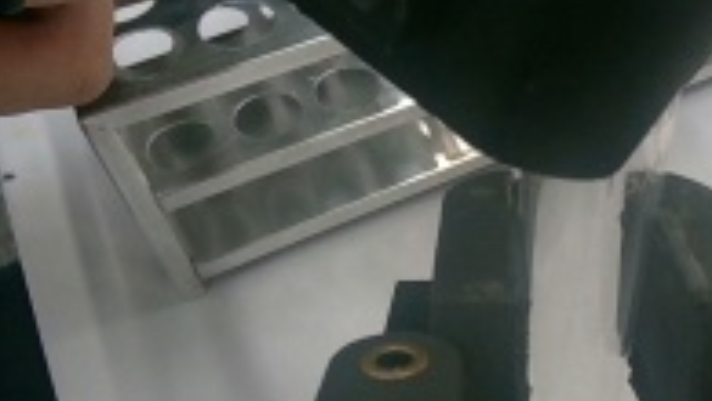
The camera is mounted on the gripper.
- How far is it from the surface at [516, 227] over to the surface at [31, 133], in inches? Answer in a sentence.
- In the real scene, the surface at [516, 227] and the surface at [31, 133] are separated by 10.2 inches, point to point.
- Please identify which of the surface at [560, 111] and the surface at [31, 133] is nearest the camera. Answer in a sentence.
- Weighing the surface at [560, 111] against the surface at [31, 133] for camera distance, the nearer is the surface at [560, 111].
- The surface at [516, 227] is it farther from camera than the surface at [180, 380]?
- no
- Given the surface at [188, 12] and the surface at [450, 253], return the one closer to the camera. Answer in a sentence.
- From the camera's viewpoint, the closer of the surface at [188, 12] and the surface at [450, 253] is the surface at [450, 253].
- How far is the surface at [63, 20] from where the picture was taken, in inches? Answer in a sentence.
- The z-distance from the camera to the surface at [63, 20] is 5.8 inches.
